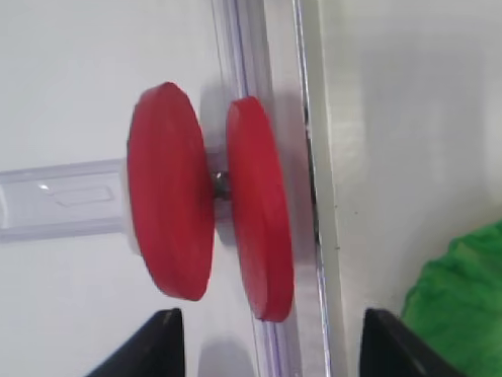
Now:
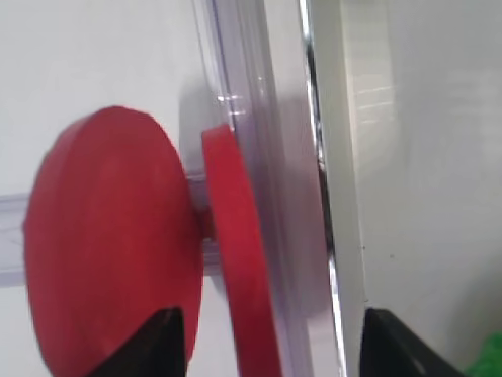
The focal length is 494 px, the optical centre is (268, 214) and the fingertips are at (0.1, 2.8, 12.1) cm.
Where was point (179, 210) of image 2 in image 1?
[200, 175]
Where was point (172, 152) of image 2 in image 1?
[198, 129]
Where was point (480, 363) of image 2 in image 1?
[419, 282]
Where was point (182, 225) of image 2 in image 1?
[202, 187]
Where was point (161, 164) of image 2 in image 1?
[192, 136]
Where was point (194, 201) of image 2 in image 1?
[209, 170]
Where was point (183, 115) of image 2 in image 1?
[203, 106]
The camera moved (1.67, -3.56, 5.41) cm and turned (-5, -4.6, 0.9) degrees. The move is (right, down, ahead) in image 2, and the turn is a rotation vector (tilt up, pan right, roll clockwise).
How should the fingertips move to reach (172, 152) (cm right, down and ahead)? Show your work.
Same point in image 1: (198, 129)
Lens distortion: small
With the camera's turn undone = (198, 129) rotated by (5, 4.6, -0.9) degrees = (235, 86)
Disparity in y = 86 − 152 = -66 px
Pixels from centre = 86 − 214 = -128 px
Depth = (focal length × move down − pixels from centre × move ahead) ÷ disparity = (494 × (-3.56) − (-128) × 5.41) ÷ (-66) = (-1758.64 − (-692.48)) ÷ (-66) = -1066.16 ÷ (-66) = 16.2 cm
Right of the camera = (x − centre x) × depth ÷ focal length = (172 − 268) × 16.2 ÷ 494 = -3.1 cm
Down from the camera = (y − centre y) × depth ÷ focal length = (152 − 214) × 16.2 ÷ 494 = -2.0 cm
Offset = (right, down, depth) − fingertips = (-3.1, -2.0, 16.2) − (0.1, 2.8, 12.1) = (-3.2, -4.8, 4.1) cm
Between the fingers? no
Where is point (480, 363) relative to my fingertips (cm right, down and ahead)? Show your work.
Same point in image 1: (419, 282)
Lens distortion: small
With the camera's turn undone = (419, 282) rotated by (5, 4.6, -0.9) degrees = (463, 237)
Disparity in y = 237 − 363 = -126 px
Pixels from centre = 237 − 214 = 23 px
Depth = (focal length × move down − pixels from centre × move ahead) ÷ disparity = (494 × (-3.56) − 23 × 5.41) ÷ (-126) = (-1758.64 − 124.43) ÷ (-126) = -1883.07 ÷ (-126) = 14.9 cm
Right of the camera = (x − centre x) × depth ÷ focal length = (480 − 268) × 14.9 ÷ 494 = 6.4 cm
Down from the camera = (y − centre y) × depth ÷ focal length = (363 − 214) × 14.9 ÷ 494 = 4.5 cm
Offset = (right, down, depth) − fingertips = (6.4, 4.5, 14.9) − (0.1, 2.8, 12.1) = (6.3, 1.7, 2.8) cm
Between the fingers? no
